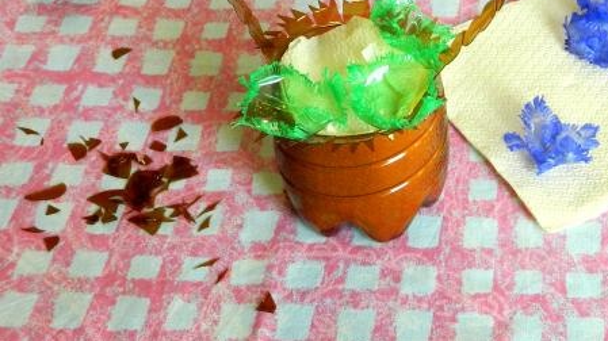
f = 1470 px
What length does the orange plastic bottle base have? Reply in plain English. -> The longest visible dimension of the orange plastic bottle base is 94 millimeters.
Based on this photo, what's the distance between the white napkin at column 603, row 99 and the orange plastic bottle base at column 367, row 177? Reply in plain English. -> Straight-line distance, the white napkin at column 603, row 99 to the orange plastic bottle base at column 367, row 177: 180 millimeters.
